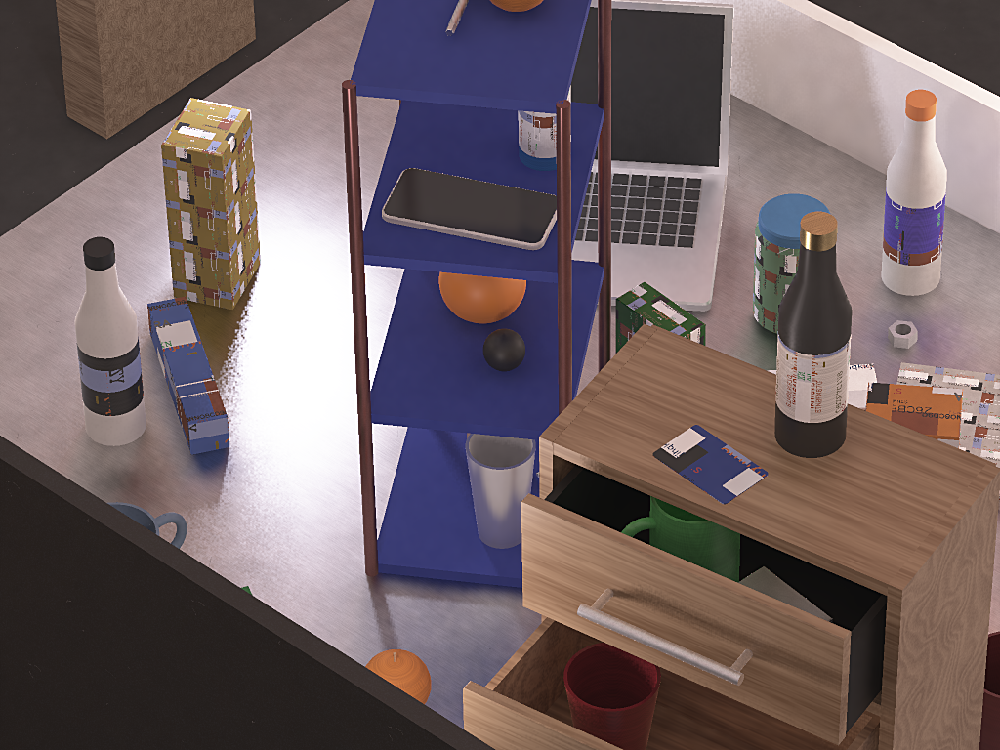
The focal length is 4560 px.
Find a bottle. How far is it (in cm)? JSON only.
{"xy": [813, 348], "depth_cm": 373.5}
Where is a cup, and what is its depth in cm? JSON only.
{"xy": [612, 694], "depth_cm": 395.3}
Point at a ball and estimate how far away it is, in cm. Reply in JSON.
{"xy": [504, 350], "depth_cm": 422.6}
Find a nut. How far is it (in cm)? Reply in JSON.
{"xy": [902, 339], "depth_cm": 457.0}
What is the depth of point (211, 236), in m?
4.578
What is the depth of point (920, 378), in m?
4.519
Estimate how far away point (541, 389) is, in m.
4.234
